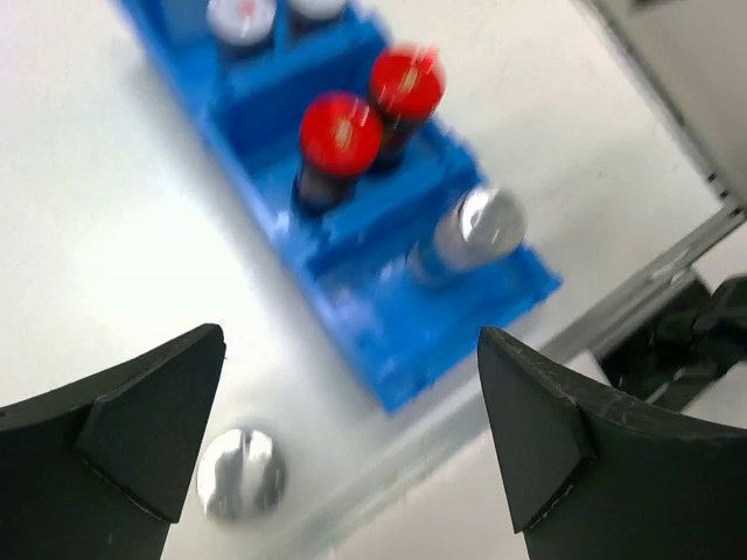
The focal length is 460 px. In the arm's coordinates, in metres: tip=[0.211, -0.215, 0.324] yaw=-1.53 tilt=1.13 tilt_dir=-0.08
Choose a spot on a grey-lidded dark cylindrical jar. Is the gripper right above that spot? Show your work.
Grey-lidded dark cylindrical jar: at (483, 228)
Going straight down, the gripper lands at: (280, 372)
Error right in the picture ≈ 0.139 m
Error up in the picture ≈ 0.105 m
Picture right, in the arm's axes = (cos(yaw), sin(yaw)) = (cos(-1.53), sin(-1.53)) = (0.041, -0.999)
Picture up, in the arm's axes = (-sin(yaw), cos(yaw)) = (0.999, 0.041)
Move = error right · picture right + error up · picture up = 0.139 · (0.041, -0.999) + 0.105 · (0.999, 0.041) = (0.111, -0.135) m
Target = tip + move = (0.211, -0.215) + (0.111, -0.135) = (0.322, -0.350) m
Length of the move = √(0.111² + (-0.135)²) = 0.175 m
Lined up (within 0.02 m)? 0.175 ≥ 0.02, so no
